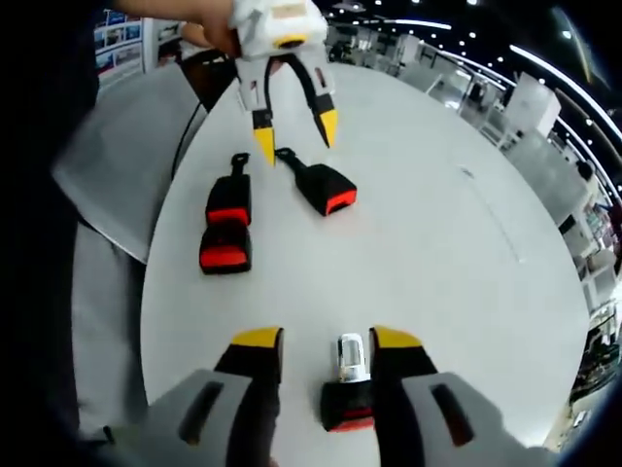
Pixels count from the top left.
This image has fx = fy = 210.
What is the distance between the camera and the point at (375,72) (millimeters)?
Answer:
1256 millimeters
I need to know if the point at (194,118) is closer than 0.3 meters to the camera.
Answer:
no
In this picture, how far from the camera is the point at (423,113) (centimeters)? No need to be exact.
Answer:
63 centimeters
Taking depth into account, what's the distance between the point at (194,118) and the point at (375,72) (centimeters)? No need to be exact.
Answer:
160 centimeters
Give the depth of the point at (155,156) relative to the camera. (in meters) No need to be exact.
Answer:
0.25 meters
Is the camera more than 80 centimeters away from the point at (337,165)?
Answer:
no
